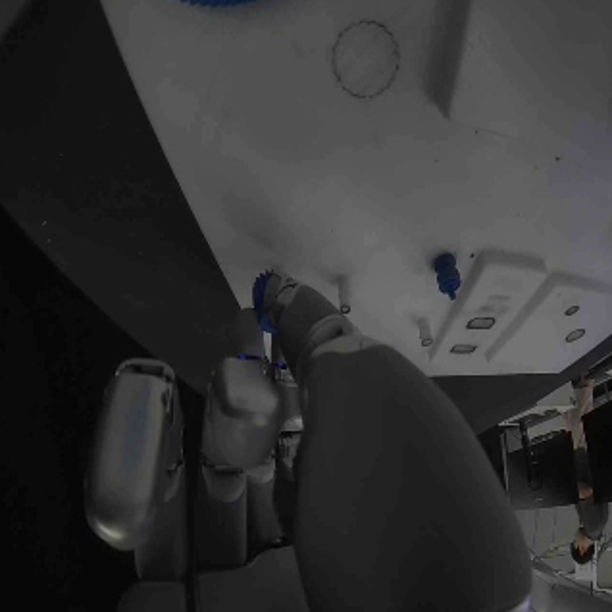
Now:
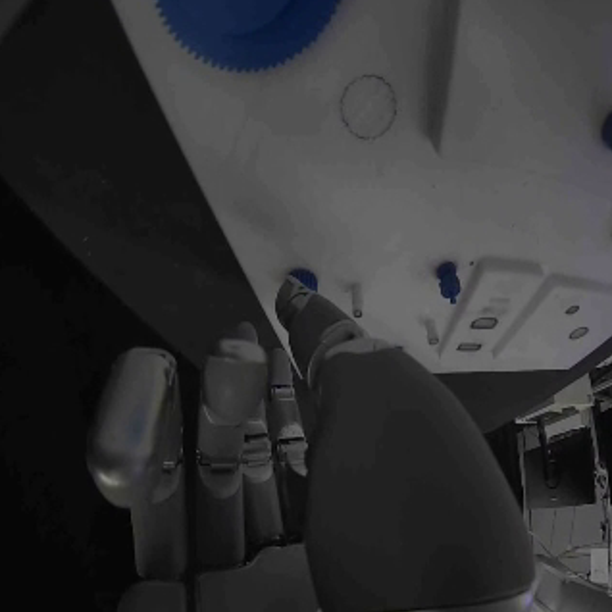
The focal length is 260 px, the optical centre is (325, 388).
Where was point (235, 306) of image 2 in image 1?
[209, 302]
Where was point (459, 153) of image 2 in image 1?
[470, 119]
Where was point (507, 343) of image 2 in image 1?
[503, 345]
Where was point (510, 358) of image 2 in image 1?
[505, 361]
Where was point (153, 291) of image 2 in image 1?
[118, 285]
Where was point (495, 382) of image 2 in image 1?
[486, 385]
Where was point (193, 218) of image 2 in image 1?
[159, 197]
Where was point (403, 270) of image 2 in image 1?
[397, 261]
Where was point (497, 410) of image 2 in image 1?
[486, 414]
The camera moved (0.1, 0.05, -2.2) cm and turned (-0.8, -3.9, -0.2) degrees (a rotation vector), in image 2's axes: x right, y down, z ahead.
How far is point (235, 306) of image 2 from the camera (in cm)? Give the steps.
Same point in image 1: (209, 302)
Lens distortion: too large to triangulate
Depth ≈ 20.0 cm
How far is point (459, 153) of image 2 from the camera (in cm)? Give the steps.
Same point in image 1: (470, 119)
Lens distortion: too large to triangulate
Depth ≈ 8.2 cm
